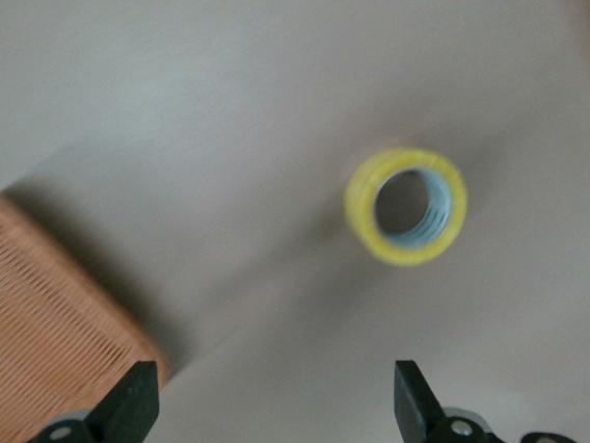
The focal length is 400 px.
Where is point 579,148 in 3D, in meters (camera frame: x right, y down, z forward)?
(0.313, -0.081, 0.433)

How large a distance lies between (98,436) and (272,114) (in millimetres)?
324

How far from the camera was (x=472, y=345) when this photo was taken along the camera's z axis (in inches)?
18.71

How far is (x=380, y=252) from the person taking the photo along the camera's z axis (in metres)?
0.39

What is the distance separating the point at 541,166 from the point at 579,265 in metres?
0.13

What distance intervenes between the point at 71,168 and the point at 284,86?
0.22 metres

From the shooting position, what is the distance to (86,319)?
414 mm

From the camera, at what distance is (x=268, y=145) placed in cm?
39.7

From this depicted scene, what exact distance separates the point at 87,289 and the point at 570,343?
0.55 m

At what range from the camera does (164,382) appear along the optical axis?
36.9 cm

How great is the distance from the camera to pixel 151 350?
14.32 inches

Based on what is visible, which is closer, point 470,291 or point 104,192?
point 104,192

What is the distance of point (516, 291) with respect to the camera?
466 mm

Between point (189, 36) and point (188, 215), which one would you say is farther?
point (188, 215)

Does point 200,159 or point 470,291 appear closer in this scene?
point 200,159

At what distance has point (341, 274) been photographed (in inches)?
17.21

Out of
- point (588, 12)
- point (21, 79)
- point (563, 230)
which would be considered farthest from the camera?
point (563, 230)

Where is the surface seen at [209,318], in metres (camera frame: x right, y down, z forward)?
(-0.091, 0.103, 0.430)

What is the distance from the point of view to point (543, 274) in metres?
0.46

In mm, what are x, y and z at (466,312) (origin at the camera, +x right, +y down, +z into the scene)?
(201, 106, 465)

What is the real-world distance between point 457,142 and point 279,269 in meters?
0.23

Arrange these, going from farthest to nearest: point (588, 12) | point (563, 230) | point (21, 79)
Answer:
point (563, 230) > point (588, 12) > point (21, 79)

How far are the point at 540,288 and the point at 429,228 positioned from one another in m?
0.18
